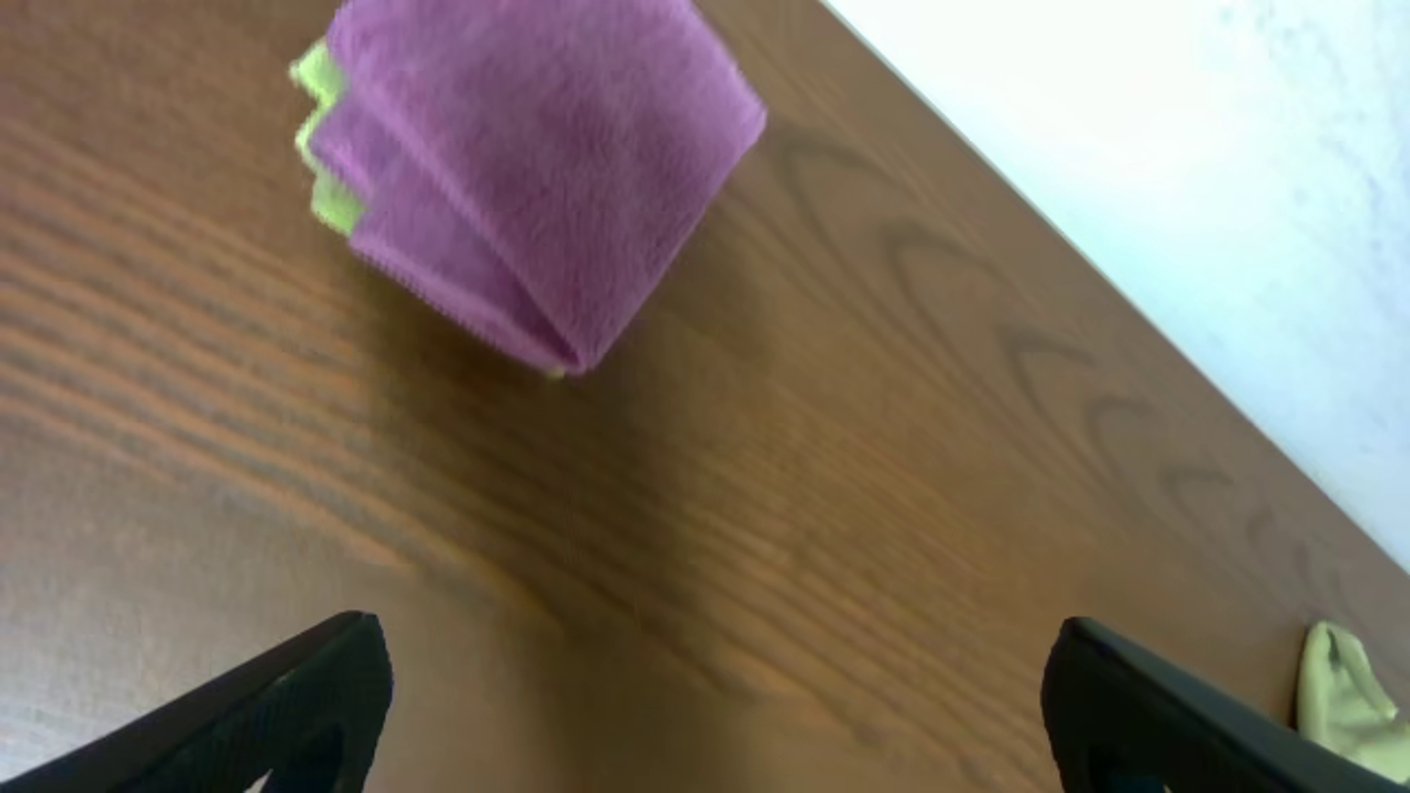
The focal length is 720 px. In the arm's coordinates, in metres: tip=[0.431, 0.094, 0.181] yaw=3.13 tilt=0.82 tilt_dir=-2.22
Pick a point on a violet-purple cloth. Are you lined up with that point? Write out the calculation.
Violet-purple cloth: at (536, 135)
Going straight down, the gripper lands at: (417, 566)
Error right in the image ≈ 0.009 m
Error up in the image ≈ 0.131 m
Image right, in the arm's axes = (cos(yaw), sin(yaw)) = (cos(3.13), sin(3.13)) = (-1.000, 0.012)
Image up, in the arm's axes = (-sin(yaw), cos(yaw)) = (-0.012, -1.000)
Move = error right * image right + error up * image up = 0.009 * (-1.000, 0.012) + 0.131 * (-0.012, -1.000) = (-0.011, -0.131) m
New position = tip + move = (0.431, 0.094) + (-0.011, -0.131) = (0.420, -0.037) m
Distance to move = sqrt((-0.011)^2 + (-0.131)^2) = 0.131 m
Lined up (within 0.02 m)? 0.131 >= 0.02, so no
